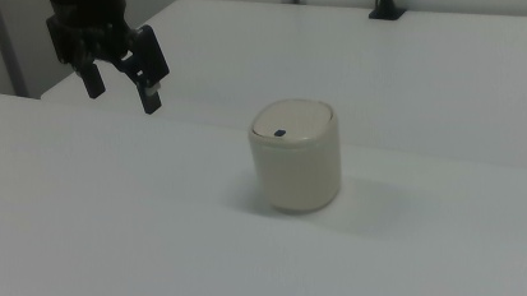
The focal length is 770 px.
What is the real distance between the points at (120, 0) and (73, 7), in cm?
5.1
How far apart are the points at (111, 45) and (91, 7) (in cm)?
5.2
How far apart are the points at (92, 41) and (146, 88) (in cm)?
7.7
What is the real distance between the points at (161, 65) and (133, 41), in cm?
4.5
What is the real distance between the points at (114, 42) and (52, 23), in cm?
9.2
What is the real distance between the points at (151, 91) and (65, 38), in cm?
12.4
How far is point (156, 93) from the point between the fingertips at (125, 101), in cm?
6.0
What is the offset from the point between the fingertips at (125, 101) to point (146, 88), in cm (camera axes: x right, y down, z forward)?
3.3, -0.9, -5.3
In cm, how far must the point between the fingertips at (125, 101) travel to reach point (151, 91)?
6.3
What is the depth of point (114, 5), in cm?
80.1
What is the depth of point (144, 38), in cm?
80.5
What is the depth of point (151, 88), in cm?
84.7
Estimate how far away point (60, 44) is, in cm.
87.9
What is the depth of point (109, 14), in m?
0.80
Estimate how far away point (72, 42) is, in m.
0.90
